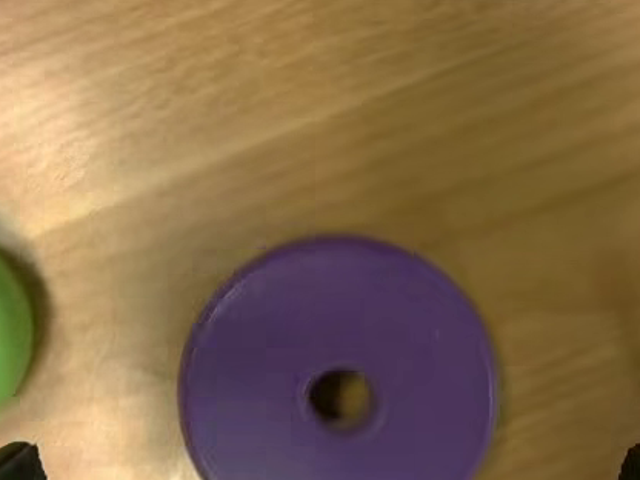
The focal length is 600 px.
Compute the depth of the spot at <299, 270> in camera coordinates.
(1) 9 centimetres
(2) 14 centimetres
2
what is distance of the spot at <266, 303> to the camera
(1) 29 centimetres
(2) 14 centimetres
(3) 7 centimetres
(4) 3 centimetres
2
Distance between the spot at <266, 303> and the spot at <299, 270> please
I need it in centimetres. No need to be exact.
1 centimetre.
From this vantage point, how far off is the spot at <30, 251>?
(1) 23 centimetres
(2) 15 centimetres
2
Tell me how far into the scene the spot at <297, 336> sits, measured from the camera.
(1) 9 centimetres
(2) 32 centimetres
(3) 21 centimetres
(4) 14 centimetres
4
What's the depth to the spot at <317, 479>?
(1) 49 centimetres
(2) 14 centimetres
(3) 26 centimetres
2
